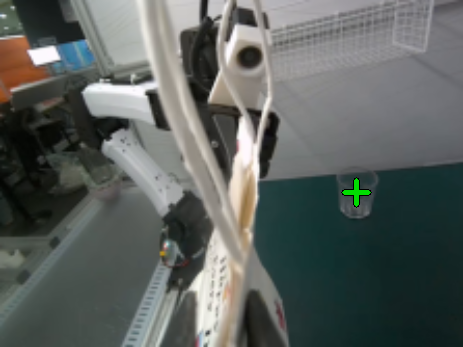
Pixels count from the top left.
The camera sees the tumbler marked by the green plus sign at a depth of 55 cm.
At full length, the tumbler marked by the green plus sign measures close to 11 cm.
